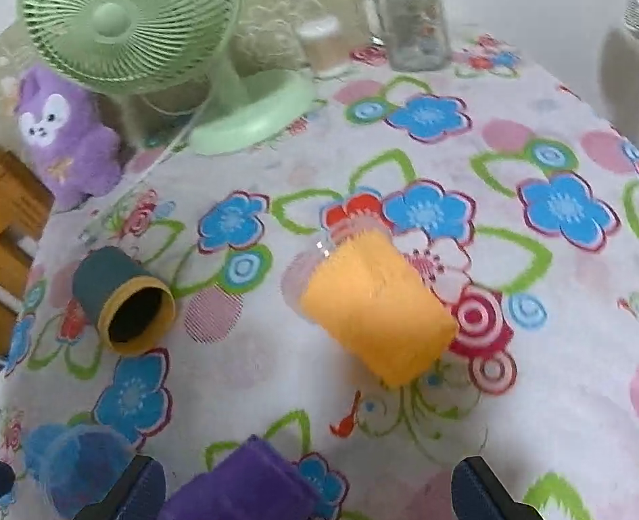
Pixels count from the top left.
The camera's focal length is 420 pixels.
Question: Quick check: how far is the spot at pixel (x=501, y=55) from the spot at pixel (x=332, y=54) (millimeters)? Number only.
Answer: 216

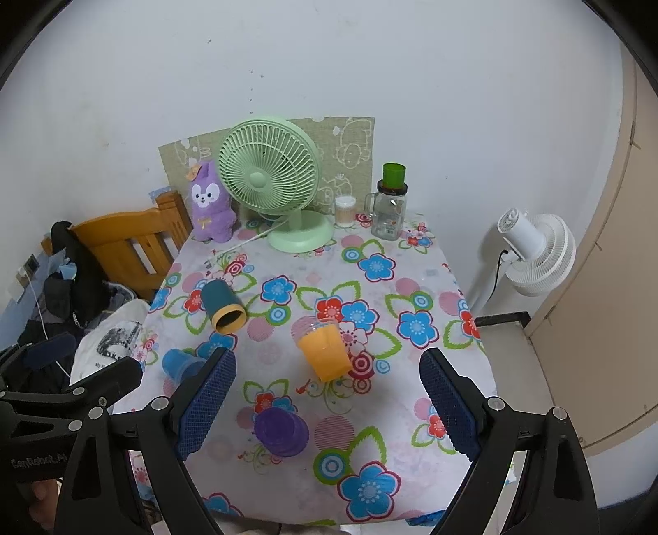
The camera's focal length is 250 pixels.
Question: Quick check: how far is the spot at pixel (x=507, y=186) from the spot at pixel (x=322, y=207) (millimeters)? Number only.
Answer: 624

